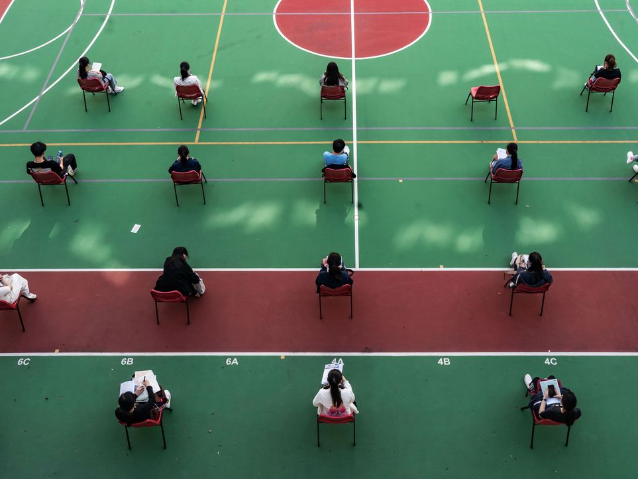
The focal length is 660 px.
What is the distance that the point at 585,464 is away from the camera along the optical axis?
9652 mm

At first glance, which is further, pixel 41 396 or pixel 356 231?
pixel 356 231

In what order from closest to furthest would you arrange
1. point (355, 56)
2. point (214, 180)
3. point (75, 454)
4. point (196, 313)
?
point (75, 454)
point (196, 313)
point (214, 180)
point (355, 56)

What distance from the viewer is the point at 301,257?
1281 cm

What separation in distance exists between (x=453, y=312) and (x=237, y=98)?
320 inches

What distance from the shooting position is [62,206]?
46.1 feet

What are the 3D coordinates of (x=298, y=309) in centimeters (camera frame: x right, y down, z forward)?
(-37, 127, 1190)

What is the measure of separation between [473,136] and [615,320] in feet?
18.4

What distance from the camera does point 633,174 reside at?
14109 millimetres

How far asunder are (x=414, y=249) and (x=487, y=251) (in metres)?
1.42

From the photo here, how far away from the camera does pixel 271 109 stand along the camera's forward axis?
16154mm

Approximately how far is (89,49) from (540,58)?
1226 centimetres

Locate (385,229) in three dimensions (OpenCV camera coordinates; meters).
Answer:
(1.36, -0.21, 13.22)

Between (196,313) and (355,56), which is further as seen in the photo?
(355,56)

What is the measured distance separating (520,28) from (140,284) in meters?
12.7

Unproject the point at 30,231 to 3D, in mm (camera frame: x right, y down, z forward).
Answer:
(-5850, -168, 13567)

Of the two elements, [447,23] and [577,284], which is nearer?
[577,284]

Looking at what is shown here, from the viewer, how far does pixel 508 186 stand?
46.1 ft

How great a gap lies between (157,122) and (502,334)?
9.59 meters

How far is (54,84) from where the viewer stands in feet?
56.3

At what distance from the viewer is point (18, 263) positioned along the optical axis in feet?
42.6

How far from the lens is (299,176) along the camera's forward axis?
1447 centimetres

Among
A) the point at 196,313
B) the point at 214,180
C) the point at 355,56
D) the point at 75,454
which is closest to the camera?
the point at 75,454
